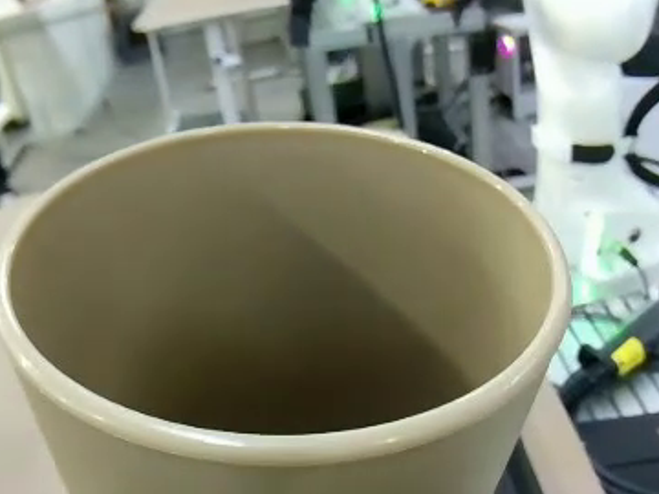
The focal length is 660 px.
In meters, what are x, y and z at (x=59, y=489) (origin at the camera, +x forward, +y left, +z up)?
(0.449, 0.198, -0.182)

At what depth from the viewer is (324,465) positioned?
6.2 cm

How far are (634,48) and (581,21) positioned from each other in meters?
0.062

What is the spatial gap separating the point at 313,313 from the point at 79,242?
51mm

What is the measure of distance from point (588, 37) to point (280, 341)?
613 mm

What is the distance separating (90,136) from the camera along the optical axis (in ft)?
12.053

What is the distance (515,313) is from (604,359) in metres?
0.613

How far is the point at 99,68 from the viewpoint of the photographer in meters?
4.245

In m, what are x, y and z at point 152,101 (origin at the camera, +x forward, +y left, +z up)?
(4.043, 1.089, 0.925)

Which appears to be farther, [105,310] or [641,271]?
[641,271]

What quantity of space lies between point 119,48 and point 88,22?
2.266ft

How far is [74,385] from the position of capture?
6.7 centimetres

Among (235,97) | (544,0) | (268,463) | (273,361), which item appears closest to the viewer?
(268,463)

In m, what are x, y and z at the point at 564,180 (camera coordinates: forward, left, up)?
(0.772, -0.284, 0.081)

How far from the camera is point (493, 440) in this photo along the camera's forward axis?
7.5 cm

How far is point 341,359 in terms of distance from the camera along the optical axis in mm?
137

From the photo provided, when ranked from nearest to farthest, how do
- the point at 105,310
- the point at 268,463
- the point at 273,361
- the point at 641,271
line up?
the point at 268,463 → the point at 105,310 → the point at 273,361 → the point at 641,271

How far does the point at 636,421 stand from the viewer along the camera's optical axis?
1.993ft

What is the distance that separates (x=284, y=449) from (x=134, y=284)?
62mm

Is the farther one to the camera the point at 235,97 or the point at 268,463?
the point at 235,97

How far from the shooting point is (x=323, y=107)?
216.2cm

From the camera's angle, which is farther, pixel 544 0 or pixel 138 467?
pixel 544 0

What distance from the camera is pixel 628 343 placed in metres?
0.659
